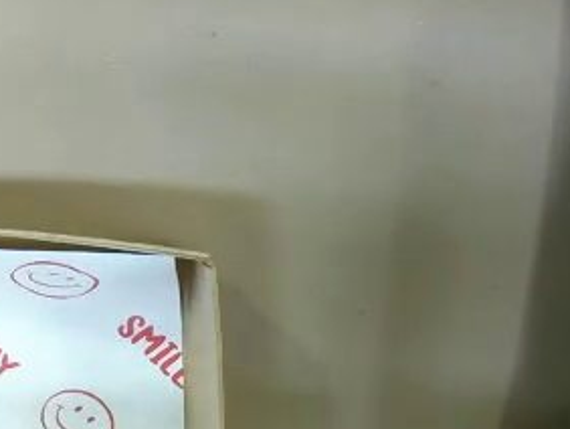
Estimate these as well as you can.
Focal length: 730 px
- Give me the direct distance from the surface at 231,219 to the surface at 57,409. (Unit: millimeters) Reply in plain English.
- Straight-line distance, the surface at 231,219 to the surface at 57,409: 62 mm.
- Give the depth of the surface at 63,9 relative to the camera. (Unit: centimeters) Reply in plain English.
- The distance from the camera to the surface at 63,9 is 13.7 cm.
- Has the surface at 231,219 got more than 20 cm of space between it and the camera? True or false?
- false
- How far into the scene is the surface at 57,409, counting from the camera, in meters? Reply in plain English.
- From where the picture was taken, the surface at 57,409 is about 0.161 m away.
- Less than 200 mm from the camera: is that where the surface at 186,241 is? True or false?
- true
